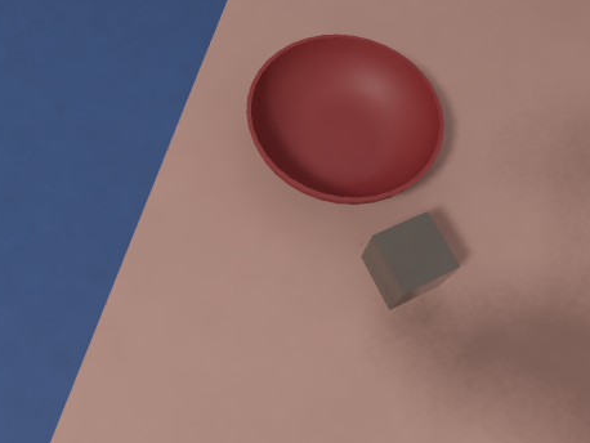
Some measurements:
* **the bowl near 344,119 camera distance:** 394 mm.
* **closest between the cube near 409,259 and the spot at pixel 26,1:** The cube near 409,259.
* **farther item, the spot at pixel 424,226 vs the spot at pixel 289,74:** The spot at pixel 289,74.
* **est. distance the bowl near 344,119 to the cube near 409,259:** 131 mm.
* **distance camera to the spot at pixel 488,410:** 323 mm.
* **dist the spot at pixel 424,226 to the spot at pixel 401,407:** 111 mm.
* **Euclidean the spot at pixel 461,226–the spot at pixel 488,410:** 123 mm.
